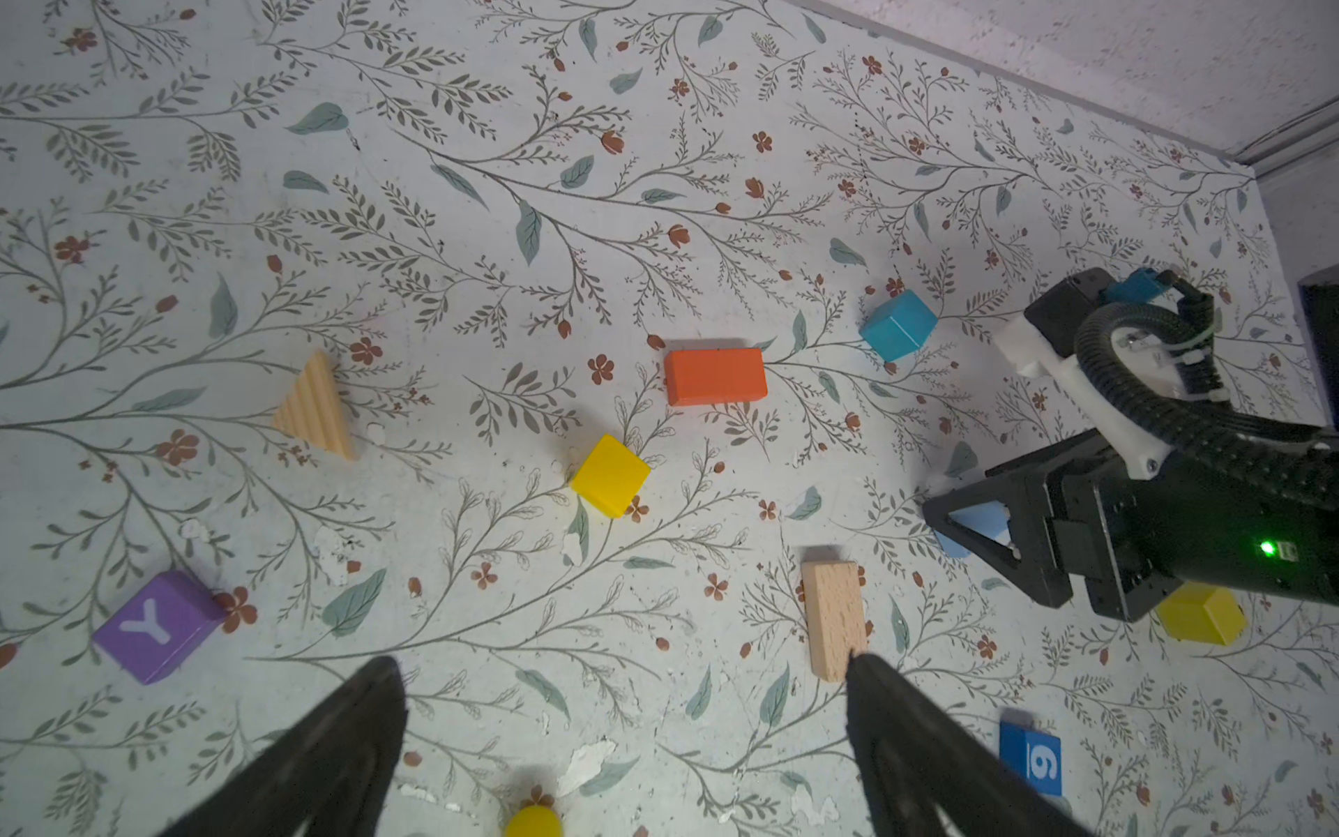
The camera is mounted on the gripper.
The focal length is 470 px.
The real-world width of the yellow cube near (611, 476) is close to 3 cm.
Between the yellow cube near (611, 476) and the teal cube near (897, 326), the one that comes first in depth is the yellow cube.
